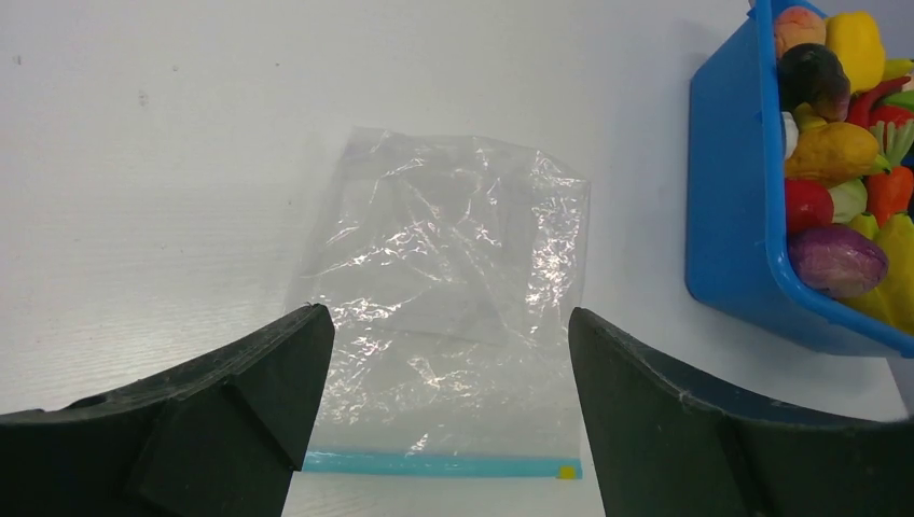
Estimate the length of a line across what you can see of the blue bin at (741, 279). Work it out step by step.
Real span ≈ 37.1 cm
Opposite edges: (723, 44), (810, 348)
Apparent span = sqrt((810 - 723)^2 + (348 - 44)^2) = 316 px
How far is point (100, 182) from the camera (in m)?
0.314
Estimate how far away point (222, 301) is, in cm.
32.4
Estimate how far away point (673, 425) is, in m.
0.074
